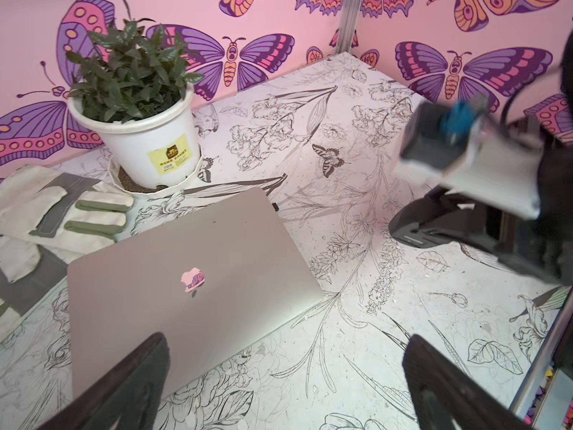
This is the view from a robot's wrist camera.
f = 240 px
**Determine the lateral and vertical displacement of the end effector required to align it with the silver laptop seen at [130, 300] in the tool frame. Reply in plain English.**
It's 21.1 centimeters to the left and 15.9 centimeters down in the gripper's frame.

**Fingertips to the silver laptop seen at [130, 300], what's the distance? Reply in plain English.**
It's 31.8 centimeters.

